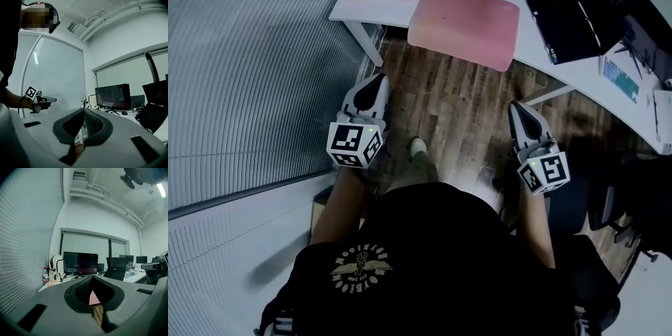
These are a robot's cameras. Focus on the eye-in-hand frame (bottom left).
the white backpack located at 55,268 depth value (inches) ... 25.3
closer to camera (the spot at 72,213 vs the spot at 118,222) ... spot at 72,213
distance camera to the spot at 76,228 (inches) ... 44.0
nearer of the spot at 108,211 and the spot at 74,212 ... spot at 74,212
the spot at 78,247 camera distance (inches) ... 48.5
depth of the spot at 76,247 (inches) ... 48.2
